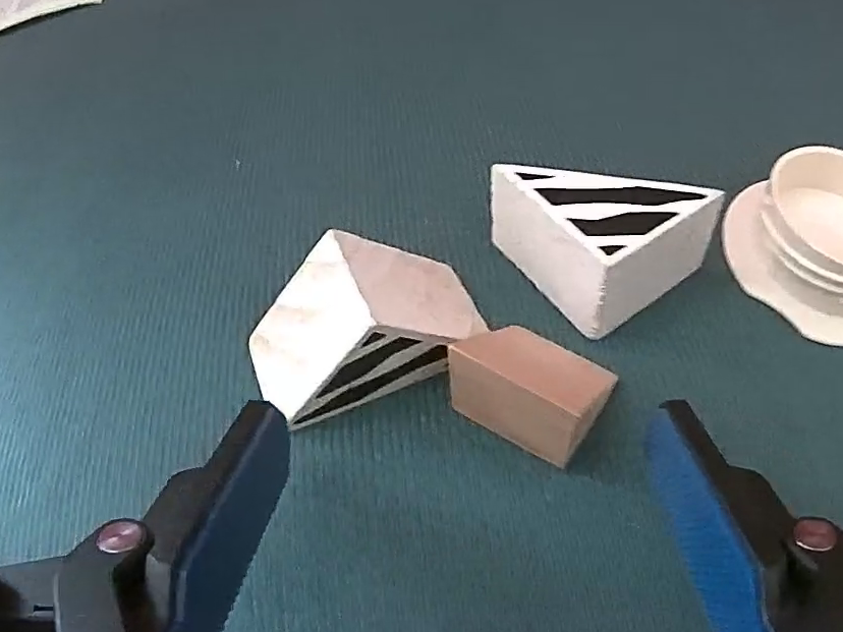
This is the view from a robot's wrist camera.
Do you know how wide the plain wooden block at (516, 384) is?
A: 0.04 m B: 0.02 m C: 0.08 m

B

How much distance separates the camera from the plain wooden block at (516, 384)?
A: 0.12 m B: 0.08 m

A

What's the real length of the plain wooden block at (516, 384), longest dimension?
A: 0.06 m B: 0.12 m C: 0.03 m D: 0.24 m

C

